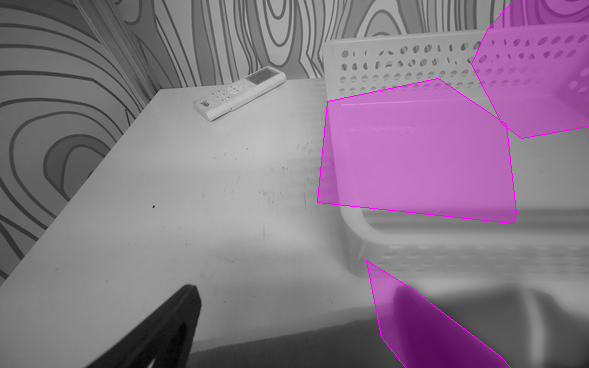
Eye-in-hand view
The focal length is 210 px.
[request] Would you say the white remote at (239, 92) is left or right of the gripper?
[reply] left
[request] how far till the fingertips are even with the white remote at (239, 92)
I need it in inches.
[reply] 11.6 inches
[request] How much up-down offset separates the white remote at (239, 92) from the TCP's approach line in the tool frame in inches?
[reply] up 2.3 inches
